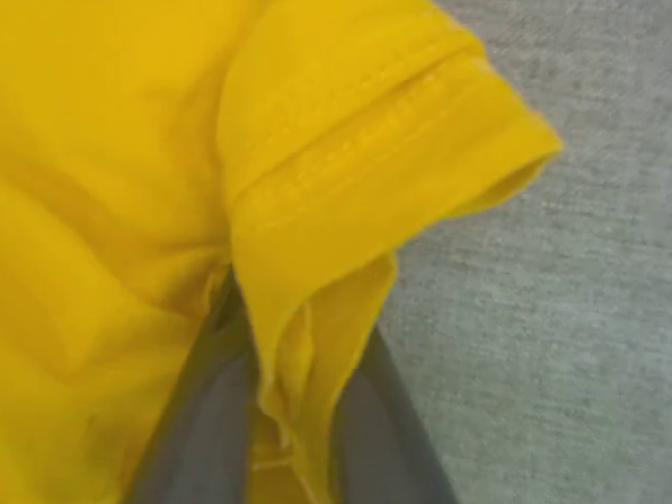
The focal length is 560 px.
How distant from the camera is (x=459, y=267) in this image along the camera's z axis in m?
0.094

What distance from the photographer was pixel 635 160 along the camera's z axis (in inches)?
3.49

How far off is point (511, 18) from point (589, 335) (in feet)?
0.171

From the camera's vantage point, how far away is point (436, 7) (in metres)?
0.077

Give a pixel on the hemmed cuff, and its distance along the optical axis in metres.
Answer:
(370, 120), 0.074 metres

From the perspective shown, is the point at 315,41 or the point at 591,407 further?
the point at 591,407

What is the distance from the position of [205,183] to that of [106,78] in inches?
0.91

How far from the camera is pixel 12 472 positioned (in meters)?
0.104

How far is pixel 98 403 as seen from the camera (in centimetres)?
9.6

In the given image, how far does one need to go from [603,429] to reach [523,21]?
68mm

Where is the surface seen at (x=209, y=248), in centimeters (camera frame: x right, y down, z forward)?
(-2.1, -0.1, 9.2)

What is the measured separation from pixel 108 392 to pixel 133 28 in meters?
0.062

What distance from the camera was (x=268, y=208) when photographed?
0.075 meters

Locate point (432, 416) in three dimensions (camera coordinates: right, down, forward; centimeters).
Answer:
(1.7, 2.9, 10.3)

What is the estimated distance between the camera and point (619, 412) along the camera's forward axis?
0.331ft

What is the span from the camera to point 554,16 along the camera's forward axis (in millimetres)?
83

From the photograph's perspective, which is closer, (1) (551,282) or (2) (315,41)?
(2) (315,41)
